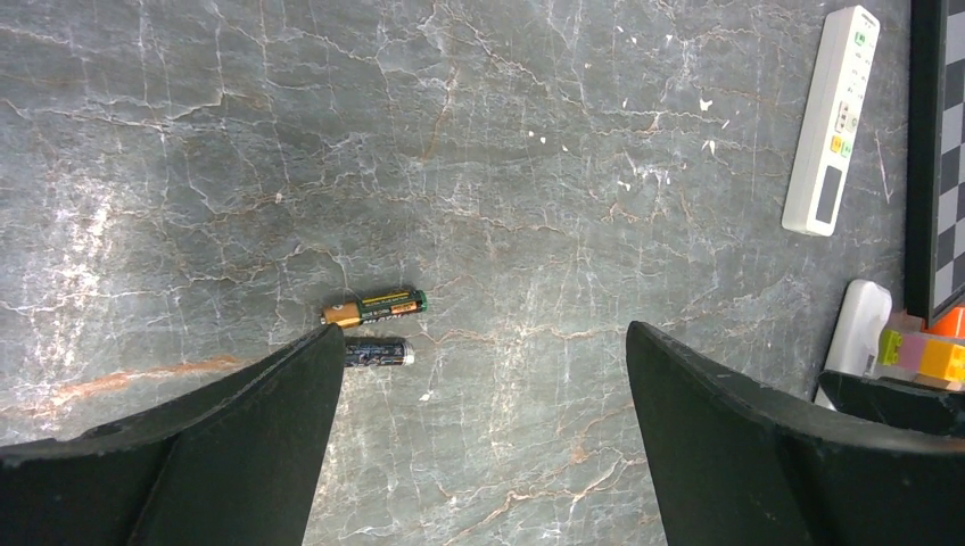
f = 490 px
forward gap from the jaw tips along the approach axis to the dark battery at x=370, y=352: 2.2 centimetres.
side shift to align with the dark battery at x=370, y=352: 4.6 centimetres left.
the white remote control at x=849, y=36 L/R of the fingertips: Right.
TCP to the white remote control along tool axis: 23.9 centimetres.
